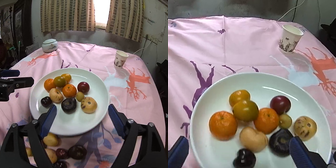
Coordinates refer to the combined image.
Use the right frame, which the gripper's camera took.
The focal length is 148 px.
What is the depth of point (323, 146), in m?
0.23
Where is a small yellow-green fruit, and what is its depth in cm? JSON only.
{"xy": [285, 121], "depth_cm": 25.4}
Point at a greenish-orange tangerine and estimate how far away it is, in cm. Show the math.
Position in the image: (245, 111)
Opposite edges: (234, 116), (257, 105)
Size in the image = sqrt((257 - 234)^2 + (116 - 105)^2) = 25 px
Physical size ≈ 4.0 cm
Depth = focal length * physical size / size in the image = 148 * 4.0 / 25 = 23.7 cm
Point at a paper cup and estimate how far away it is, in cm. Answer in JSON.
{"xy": [290, 42], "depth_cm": 42.5}
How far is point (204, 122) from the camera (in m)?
0.25
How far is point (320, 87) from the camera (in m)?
0.36
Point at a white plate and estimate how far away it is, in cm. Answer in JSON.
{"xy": [310, 99], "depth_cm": 29.2}
